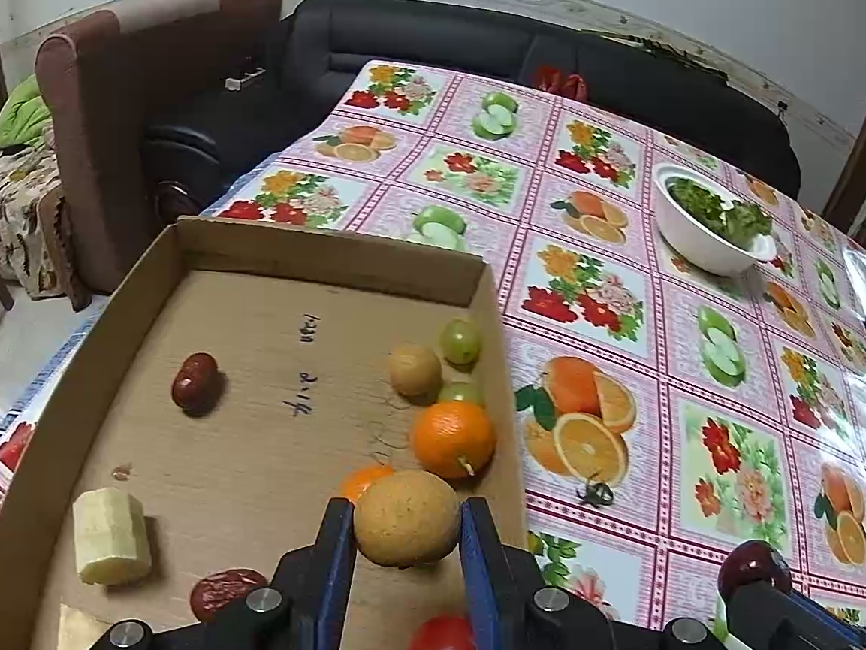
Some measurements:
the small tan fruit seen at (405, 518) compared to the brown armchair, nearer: The small tan fruit.
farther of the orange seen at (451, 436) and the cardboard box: The cardboard box.
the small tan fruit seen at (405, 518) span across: 1.0 inches.
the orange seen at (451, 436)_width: 1.5 inches.
